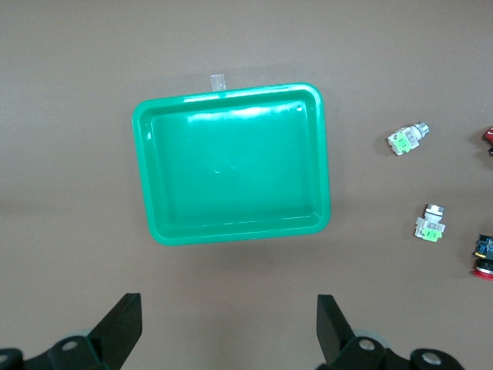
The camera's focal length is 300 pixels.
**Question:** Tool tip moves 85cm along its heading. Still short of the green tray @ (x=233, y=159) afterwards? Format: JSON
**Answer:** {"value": false}

